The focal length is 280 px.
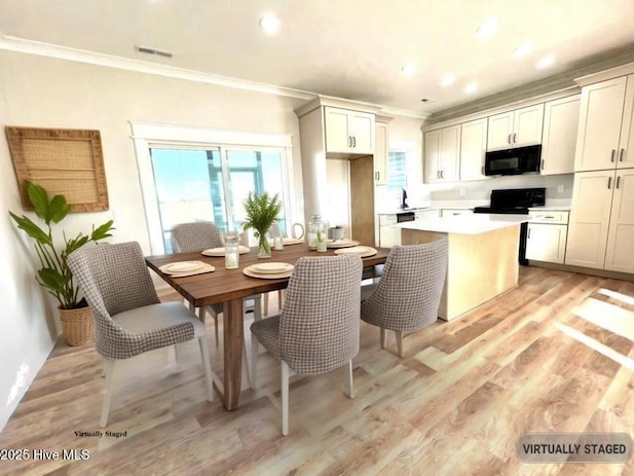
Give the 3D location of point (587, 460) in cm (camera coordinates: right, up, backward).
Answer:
(117, -96, -123)

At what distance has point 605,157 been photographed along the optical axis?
3315 mm

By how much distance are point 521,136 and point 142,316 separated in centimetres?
503

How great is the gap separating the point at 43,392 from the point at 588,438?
2993mm

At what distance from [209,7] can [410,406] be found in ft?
9.76

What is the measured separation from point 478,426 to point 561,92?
169 inches

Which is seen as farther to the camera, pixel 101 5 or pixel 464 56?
pixel 464 56

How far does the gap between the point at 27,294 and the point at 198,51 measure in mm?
2495

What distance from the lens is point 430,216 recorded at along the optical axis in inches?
204

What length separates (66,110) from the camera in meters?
2.58

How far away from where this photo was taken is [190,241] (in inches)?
100

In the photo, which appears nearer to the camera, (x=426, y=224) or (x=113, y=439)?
(x=113, y=439)

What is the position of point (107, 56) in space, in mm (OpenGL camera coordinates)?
(-1983, 1721, -2679)

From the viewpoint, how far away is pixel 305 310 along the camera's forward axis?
4.06ft

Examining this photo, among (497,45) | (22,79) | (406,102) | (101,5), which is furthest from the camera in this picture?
(406,102)

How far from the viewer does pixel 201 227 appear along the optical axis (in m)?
2.62

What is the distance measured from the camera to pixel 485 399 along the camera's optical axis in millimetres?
1600

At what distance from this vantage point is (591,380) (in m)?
1.72

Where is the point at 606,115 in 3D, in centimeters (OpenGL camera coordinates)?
(332, 140, -327)

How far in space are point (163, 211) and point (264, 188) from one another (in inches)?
49.9

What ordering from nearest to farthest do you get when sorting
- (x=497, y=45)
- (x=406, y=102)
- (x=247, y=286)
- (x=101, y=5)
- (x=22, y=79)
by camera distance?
(x=247, y=286), (x=101, y=5), (x=22, y=79), (x=497, y=45), (x=406, y=102)

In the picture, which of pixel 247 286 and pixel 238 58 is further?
pixel 238 58

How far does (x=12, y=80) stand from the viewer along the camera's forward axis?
7.76 ft
